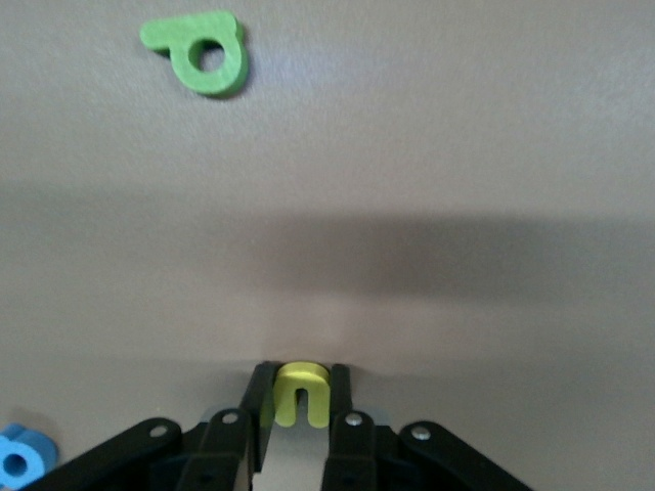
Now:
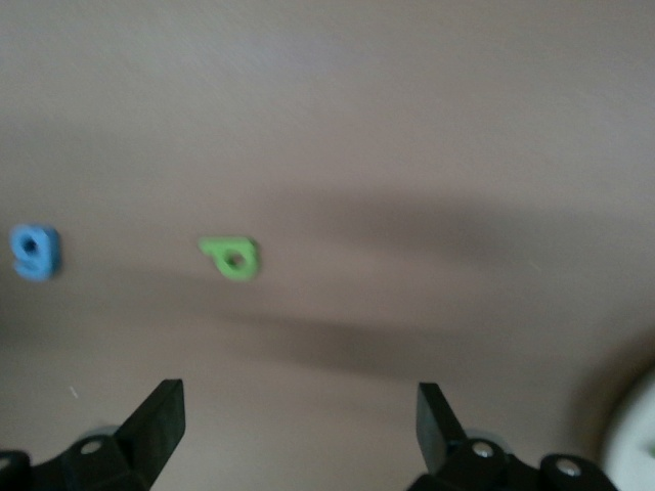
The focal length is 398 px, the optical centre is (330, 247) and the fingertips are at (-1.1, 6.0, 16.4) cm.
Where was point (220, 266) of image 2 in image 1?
[179, 66]
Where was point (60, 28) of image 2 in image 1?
out of view
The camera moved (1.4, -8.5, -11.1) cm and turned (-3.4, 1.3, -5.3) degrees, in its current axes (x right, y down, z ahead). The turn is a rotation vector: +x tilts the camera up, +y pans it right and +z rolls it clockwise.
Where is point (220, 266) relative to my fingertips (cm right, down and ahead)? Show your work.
Same point in image 1: (179, 66)
Lens distortion: small
With the camera's turn undone = (179, 66) rotated by (3.4, -1.3, 5.3) degrees = (183, 21)
Shift in y = 21 − 266 = -245 px
Pixels from centre = 21 − 247 = -226 px
Depth = (focal length × move down − pixels from centre × move ahead) ÷ shift = (398 × (-8.5) − (-226) × (-11.1)) ÷ (-245) = (-3383 − 2508.6) ÷ (-245) = -5891.6 ÷ (-245) = 24.0 cm
Right of the camera = (x − centre x) × depth ÷ focal length = (220 − 330) × 24.0 ÷ 398 = -6.6 cm
Down from the camera = (y − centre y) × depth ÷ focal length = (266 − 247) × 24.0 ÷ 398 = 1.1 cm
Offset = (right, down, depth) − fingertips = (-6.6, 1.1, 24.0) − (-1.1, 6.0, 16.4) = (-5.5, -4.9, 7.6) cm
Between the fingers? no
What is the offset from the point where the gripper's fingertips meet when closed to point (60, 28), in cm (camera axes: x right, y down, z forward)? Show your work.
Same point in image 1: out of view, so can't triangulate
Depth ≈ 21.5 cm
Right of the camera ≈ -14.7 cm
Down from the camera ≈ -12.0 cm
Offset = (right, down, depth) − fingertips = (-14.7, -12.0, 21.5) − (-1.1, 6.0, 16.4) = (-13.6, -18.0, 5.1) cm
Between the fingers? no
